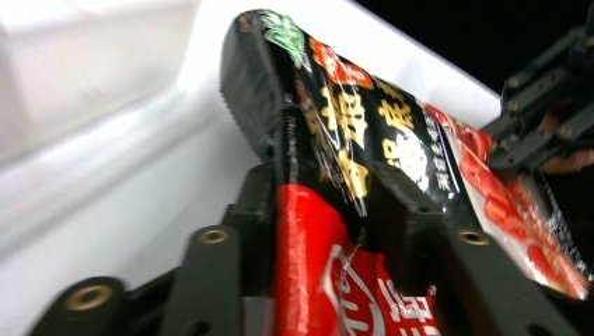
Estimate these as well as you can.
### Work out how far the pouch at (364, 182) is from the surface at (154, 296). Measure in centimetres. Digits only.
6.9

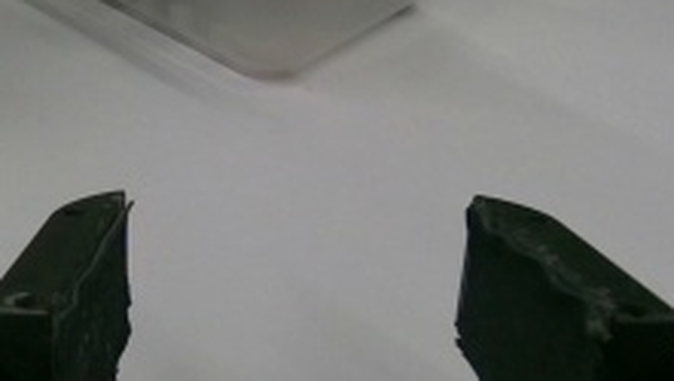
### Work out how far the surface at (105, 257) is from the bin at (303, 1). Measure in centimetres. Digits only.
19.5

